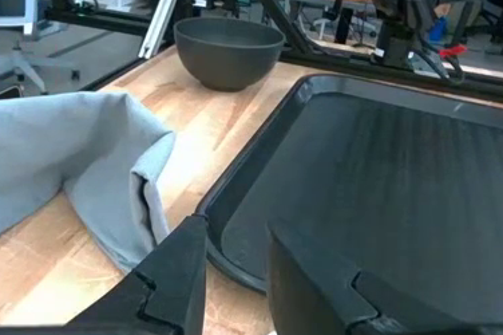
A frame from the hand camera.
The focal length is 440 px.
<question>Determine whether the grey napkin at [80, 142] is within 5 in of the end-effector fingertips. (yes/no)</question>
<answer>no</answer>
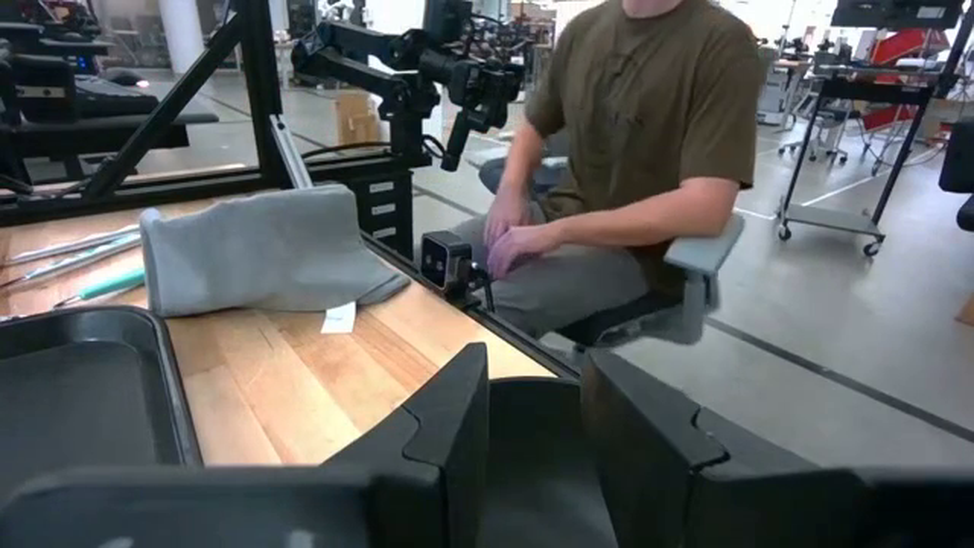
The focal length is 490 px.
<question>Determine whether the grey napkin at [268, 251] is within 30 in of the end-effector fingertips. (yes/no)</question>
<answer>yes</answer>
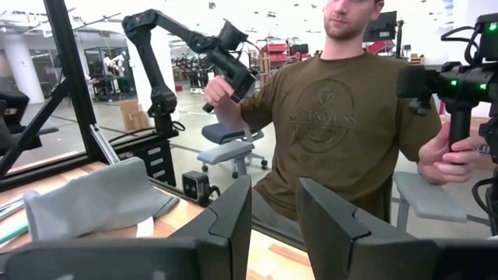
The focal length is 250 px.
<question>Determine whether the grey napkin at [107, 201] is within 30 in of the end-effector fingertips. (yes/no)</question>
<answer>yes</answer>
